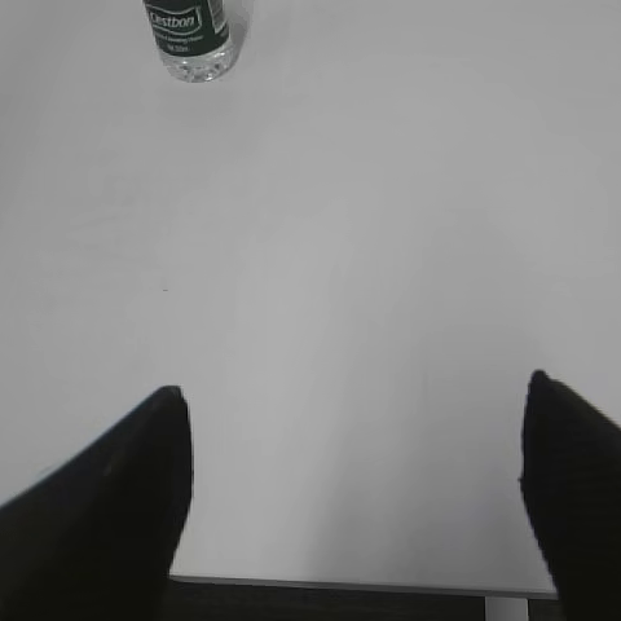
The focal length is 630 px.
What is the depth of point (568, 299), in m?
0.394
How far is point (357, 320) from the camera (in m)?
0.387
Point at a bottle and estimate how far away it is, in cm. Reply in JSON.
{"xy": [192, 29], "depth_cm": 48.0}
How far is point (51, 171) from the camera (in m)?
0.463
